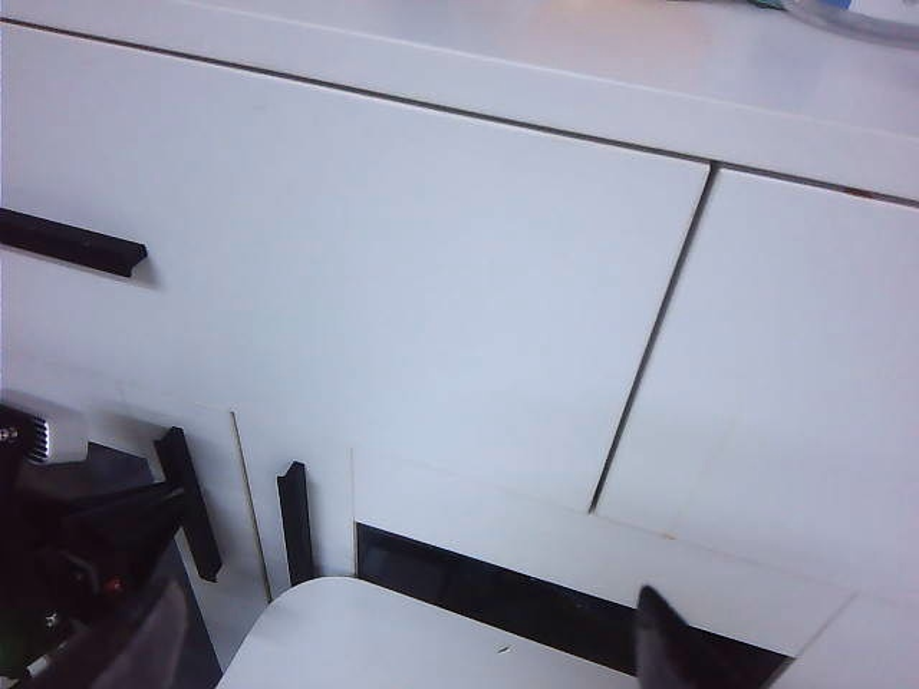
(1) In gripper-forward terms, how far away is the drawer handle at 30,233 from the tips, in millimetres?
Solution: 209 millimeters or so.
(2) I need to line up with the drawer handle at 30,233. How far sideways, in millimetres?
Solution: 191 millimeters to the left.
